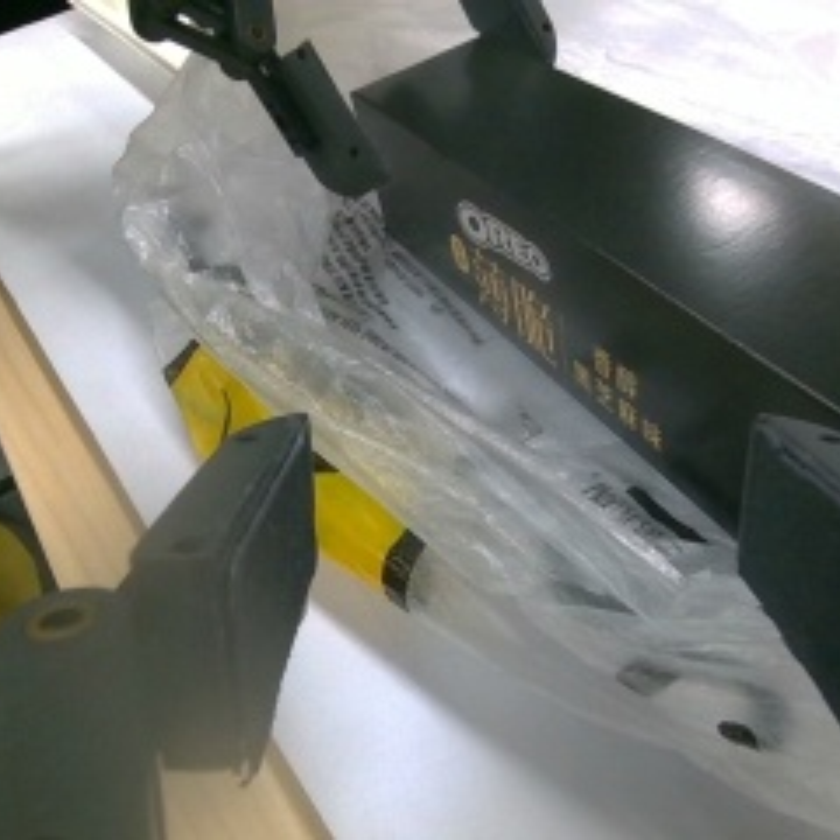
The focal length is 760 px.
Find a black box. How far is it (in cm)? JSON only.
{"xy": [715, 295], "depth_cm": 14.2}
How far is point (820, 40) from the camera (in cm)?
32.0
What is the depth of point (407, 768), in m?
0.16
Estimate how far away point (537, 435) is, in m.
0.19
